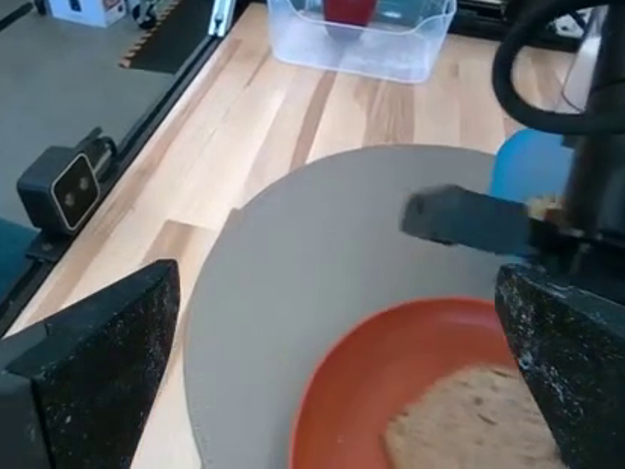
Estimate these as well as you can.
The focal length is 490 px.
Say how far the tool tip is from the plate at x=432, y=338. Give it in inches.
About 8.3 inches from the plate.
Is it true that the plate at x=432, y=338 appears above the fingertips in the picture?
No.
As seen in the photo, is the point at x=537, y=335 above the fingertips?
No.
